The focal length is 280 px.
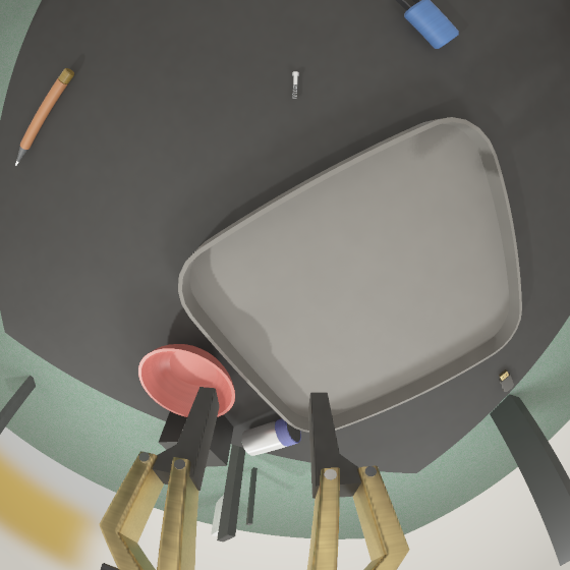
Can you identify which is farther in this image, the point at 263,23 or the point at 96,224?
the point at 96,224

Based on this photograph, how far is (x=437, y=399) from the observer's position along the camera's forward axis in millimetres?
287

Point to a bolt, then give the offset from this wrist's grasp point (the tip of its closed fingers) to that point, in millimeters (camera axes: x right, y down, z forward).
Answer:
[295, 77], offset (18, -193, 22)

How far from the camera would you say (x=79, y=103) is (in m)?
0.152

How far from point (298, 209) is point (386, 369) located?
178 mm

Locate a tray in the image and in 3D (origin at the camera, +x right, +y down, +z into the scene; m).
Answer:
(365, 277), at (0.064, -0.006, 0.214)

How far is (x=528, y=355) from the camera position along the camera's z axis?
26.2 cm

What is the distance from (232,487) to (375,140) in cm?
177.3

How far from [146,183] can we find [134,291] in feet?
0.318

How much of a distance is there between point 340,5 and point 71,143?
23.5 centimetres

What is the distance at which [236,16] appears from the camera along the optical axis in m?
0.130

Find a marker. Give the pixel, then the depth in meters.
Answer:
(44,111), 0.142 meters

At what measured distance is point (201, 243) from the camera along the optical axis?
8.16 inches

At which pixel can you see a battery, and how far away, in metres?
(270, 437), 0.273 metres

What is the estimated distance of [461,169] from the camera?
17.3 cm

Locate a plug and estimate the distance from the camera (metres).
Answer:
(430, 22), 0.112 metres

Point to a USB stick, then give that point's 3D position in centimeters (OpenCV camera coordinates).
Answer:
[506, 381], at (28.9, 12.5, 27.1)

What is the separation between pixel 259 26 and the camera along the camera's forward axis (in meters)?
0.135

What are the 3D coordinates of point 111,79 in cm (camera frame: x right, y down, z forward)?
(-13.4, -15.9, 14.6)

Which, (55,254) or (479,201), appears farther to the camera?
(55,254)

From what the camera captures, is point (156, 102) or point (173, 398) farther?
point (173, 398)

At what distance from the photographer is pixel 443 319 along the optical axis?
23.2 centimetres

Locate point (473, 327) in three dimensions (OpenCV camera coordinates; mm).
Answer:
(190, 43, 236)
